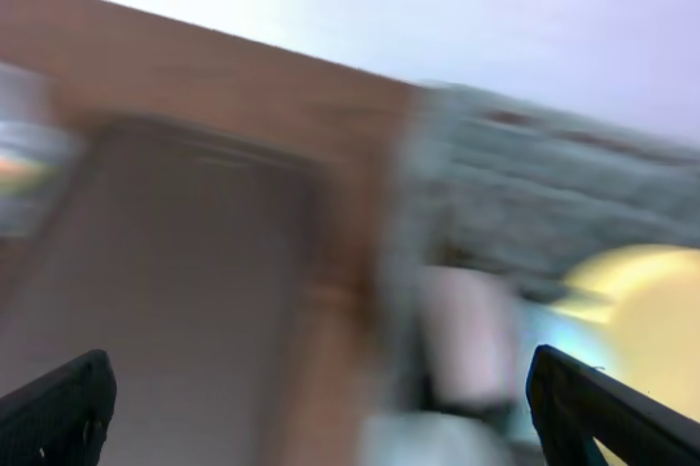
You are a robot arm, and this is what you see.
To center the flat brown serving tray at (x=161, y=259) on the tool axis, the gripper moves 16 cm to the left and 13 cm down.
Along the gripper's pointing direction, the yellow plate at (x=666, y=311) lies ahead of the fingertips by 25 cm.
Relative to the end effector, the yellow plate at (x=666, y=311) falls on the right.
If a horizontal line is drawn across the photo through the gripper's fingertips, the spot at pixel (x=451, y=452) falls below it.
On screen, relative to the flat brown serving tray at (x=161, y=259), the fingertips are lower.
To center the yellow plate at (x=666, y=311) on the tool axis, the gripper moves 32 cm to the right and 15 cm down.
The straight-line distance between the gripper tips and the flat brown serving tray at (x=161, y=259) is 37 cm.
